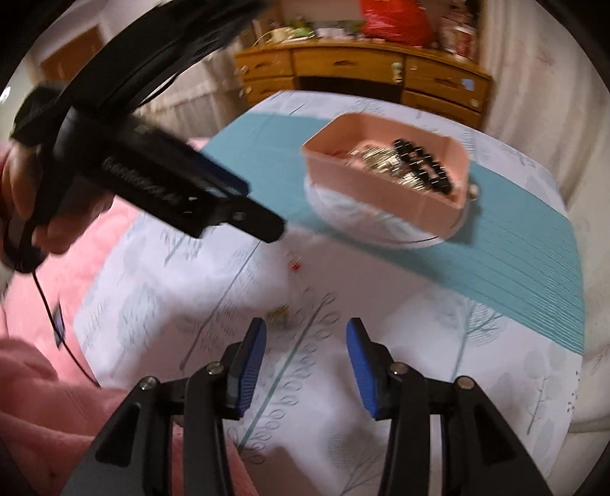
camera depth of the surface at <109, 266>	26 centimetres
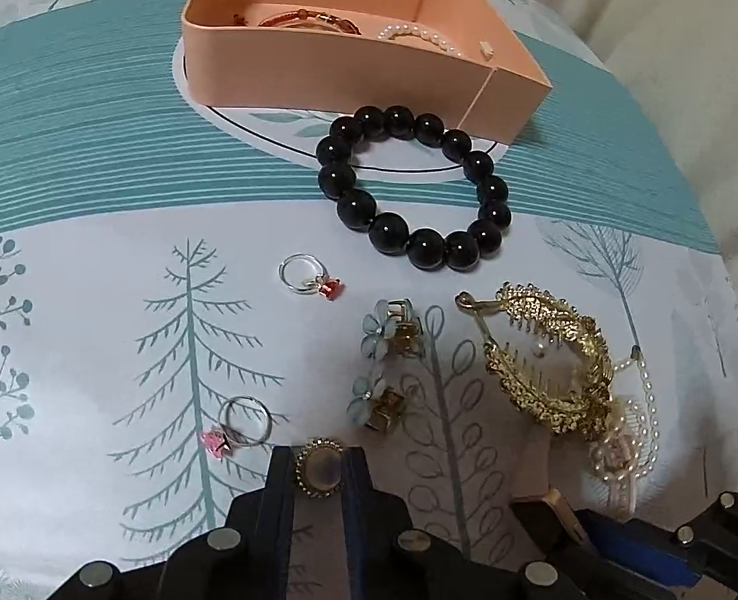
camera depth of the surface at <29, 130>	14 centimetres
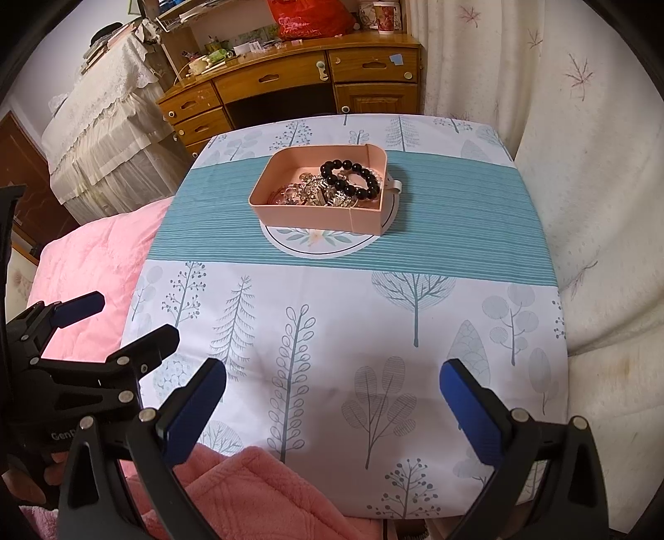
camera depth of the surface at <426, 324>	26 centimetres
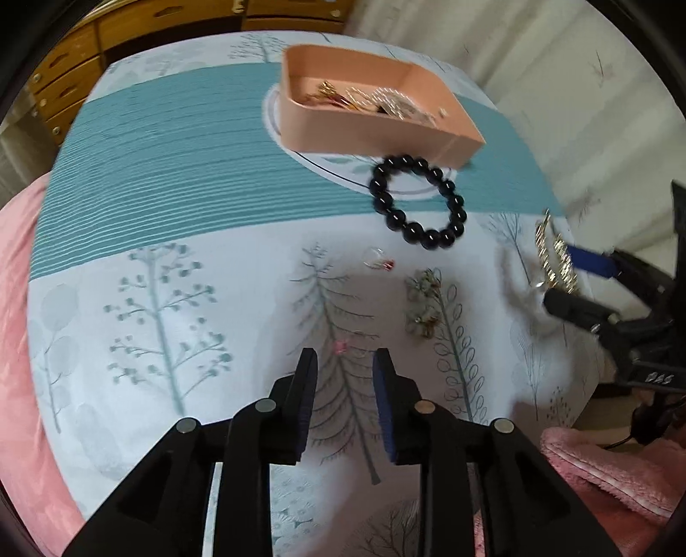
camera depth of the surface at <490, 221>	23 centimetres
